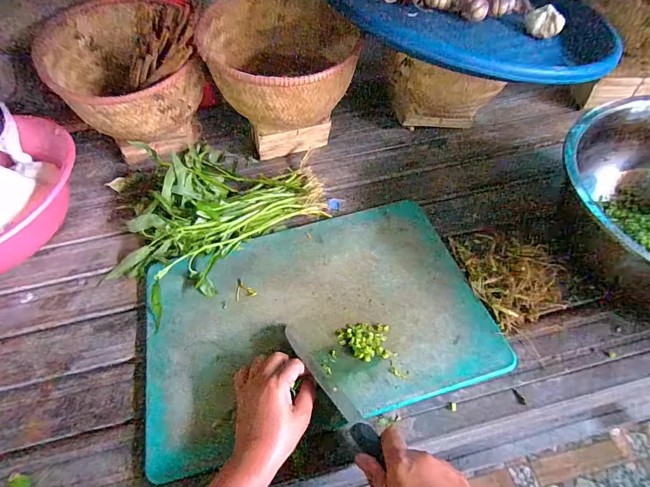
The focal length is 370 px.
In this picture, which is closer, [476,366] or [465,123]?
[476,366]

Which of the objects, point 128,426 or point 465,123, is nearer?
point 128,426

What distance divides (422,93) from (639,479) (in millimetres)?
1366

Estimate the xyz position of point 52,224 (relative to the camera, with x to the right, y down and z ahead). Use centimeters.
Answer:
(-46.8, -3.4, 62.2)

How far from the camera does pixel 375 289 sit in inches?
20.97

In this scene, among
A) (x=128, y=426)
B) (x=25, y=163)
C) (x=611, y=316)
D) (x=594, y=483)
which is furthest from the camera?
(x=594, y=483)

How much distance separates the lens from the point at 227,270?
21.78 inches

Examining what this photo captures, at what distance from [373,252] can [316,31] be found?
18.14 inches

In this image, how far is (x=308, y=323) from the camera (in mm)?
502

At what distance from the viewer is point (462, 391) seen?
45.6cm

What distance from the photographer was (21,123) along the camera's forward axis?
0.669m

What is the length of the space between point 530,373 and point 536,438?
30.80 inches

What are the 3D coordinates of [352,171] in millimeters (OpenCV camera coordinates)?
(52, -138, 711)

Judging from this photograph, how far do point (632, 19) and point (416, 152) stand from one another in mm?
391

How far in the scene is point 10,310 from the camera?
54.0cm

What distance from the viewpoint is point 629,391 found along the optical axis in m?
1.058

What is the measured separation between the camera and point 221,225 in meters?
0.573

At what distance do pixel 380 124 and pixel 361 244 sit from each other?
12.54 inches

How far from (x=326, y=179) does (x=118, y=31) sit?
1.667ft

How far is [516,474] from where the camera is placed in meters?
1.201

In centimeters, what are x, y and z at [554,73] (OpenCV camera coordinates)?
(28.9, -21.5, 47.7)

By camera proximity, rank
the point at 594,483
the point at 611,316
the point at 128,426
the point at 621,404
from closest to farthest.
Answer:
the point at 128,426
the point at 611,316
the point at 621,404
the point at 594,483

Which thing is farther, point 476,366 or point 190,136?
point 190,136
